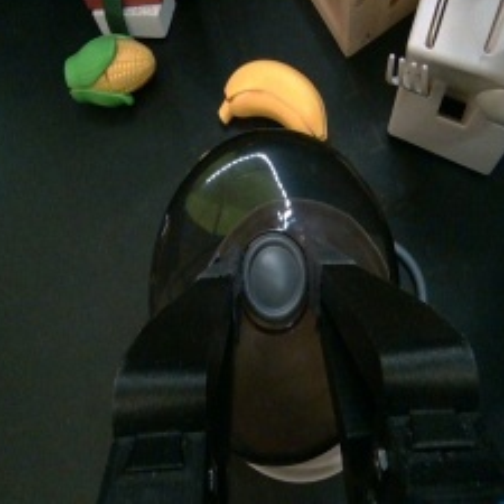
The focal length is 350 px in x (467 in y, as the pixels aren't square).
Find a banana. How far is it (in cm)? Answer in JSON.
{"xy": [274, 97], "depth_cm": 30.7}
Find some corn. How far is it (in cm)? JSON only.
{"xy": [108, 70], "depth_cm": 33.3}
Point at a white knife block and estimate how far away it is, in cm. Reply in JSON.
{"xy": [482, 43], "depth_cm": 20.9}
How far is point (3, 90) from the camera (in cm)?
40.4
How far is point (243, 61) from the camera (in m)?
0.35
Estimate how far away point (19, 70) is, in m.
0.41
